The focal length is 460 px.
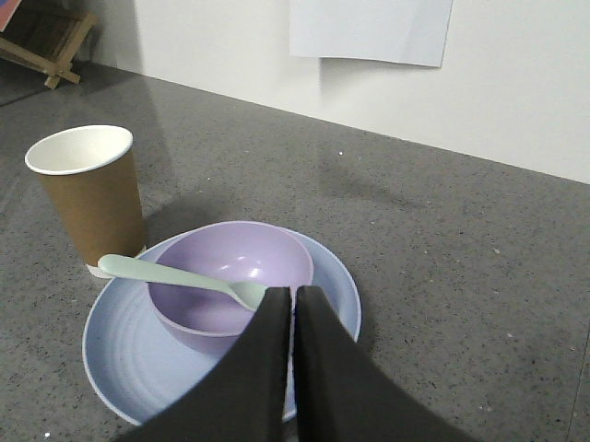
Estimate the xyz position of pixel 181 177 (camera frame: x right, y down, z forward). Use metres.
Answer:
(-0.152, -0.038, 0.623)

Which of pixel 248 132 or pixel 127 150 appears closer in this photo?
pixel 127 150

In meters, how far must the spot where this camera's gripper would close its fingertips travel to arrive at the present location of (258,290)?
0.289

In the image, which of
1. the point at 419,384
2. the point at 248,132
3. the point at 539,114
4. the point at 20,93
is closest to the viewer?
the point at 419,384

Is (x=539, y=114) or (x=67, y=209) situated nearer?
(x=67, y=209)

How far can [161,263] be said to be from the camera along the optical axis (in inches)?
15.17

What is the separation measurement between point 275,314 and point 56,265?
44.8 cm

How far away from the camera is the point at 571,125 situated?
0.554m

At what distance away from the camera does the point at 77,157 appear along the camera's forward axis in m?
0.446

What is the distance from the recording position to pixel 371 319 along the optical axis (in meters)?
0.400

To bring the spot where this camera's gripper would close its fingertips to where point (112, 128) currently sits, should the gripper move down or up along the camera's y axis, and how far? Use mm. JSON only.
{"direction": "up", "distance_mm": 104}

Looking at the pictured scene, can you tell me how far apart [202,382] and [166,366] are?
0.313 metres

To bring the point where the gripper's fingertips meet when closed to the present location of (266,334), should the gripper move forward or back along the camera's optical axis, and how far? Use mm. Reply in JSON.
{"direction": "back", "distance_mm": 30}

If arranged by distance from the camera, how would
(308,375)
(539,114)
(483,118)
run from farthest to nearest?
(483,118) → (539,114) → (308,375)

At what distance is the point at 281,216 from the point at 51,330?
0.843 ft

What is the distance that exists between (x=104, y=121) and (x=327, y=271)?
0.552 m

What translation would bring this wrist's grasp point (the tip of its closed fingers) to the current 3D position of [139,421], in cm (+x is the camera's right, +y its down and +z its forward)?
(-9.9, 11.1, 17.9)

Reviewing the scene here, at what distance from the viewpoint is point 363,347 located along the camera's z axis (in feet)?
1.232

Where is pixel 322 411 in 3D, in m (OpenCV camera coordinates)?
(0.004, 0.029, 0.065)

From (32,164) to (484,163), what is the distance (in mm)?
533

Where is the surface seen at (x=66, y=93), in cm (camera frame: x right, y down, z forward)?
(-44.2, -21.9, 90.6)

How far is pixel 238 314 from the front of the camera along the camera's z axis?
0.401m

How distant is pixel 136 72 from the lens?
38.92 inches

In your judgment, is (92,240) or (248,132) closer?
(92,240)

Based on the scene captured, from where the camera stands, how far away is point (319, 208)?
54.9cm

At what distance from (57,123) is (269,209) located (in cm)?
46.1

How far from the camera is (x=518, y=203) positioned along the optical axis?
0.543 m
